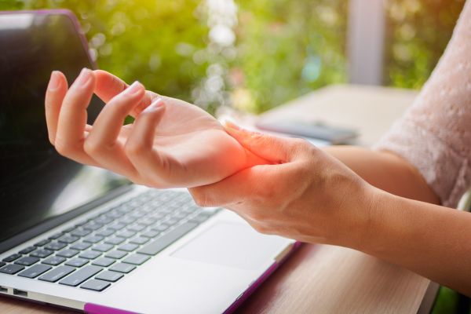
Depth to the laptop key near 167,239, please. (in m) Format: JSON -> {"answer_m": 0.824}
